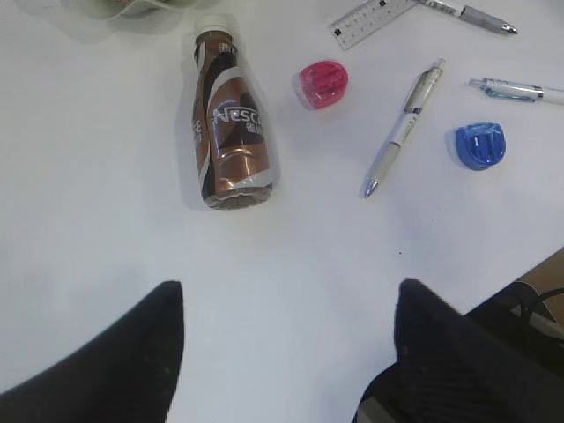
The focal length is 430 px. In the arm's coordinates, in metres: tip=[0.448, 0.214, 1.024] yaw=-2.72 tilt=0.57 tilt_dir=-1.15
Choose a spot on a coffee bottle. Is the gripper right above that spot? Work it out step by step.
Coffee bottle: pixel (233, 166)
Spot straight below the gripper: (284, 295)
Gap right in the picture ≈ -0.040 m
Gap up in the picture ≈ 0.096 m
Picture right, in the arm's axes = (cos(yaw), sin(yaw)) = (cos(-2.72), sin(-2.72)) = (-0.912, -0.409)
Picture up, in the arm's axes = (-sin(yaw), cos(yaw)) = (0.409, -0.912)
Move = gap right × picture right + gap up × picture up = -0.040 × (-0.912, -0.409) + 0.096 × (0.409, -0.912) = (0.076, -0.071) m
Target = tip + move = (0.448, 0.214) + (0.076, -0.071) = (0.524, 0.143) m
Distance to move = √(0.076² + (-0.071)²) = 0.104 m
Lined up (within 0.02 m)? 0.104 ≥ 0.02, so no
